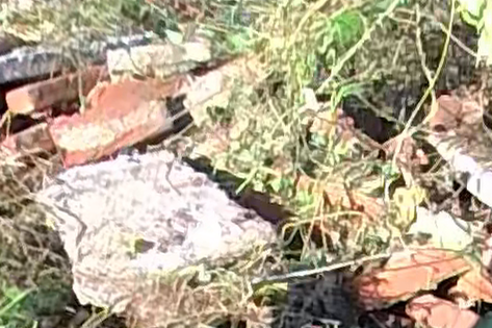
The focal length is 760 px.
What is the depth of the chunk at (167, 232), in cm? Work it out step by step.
Edges: (81, 303), (266, 220)
True size ≈ 34.3 cm
Apparent size = √((266 − 81)² + (303 − 220)²) = 203 px
Depth = focal length × true size ÷ apparent size = 760 × 34.3 ÷ 203 = 128.4 cm
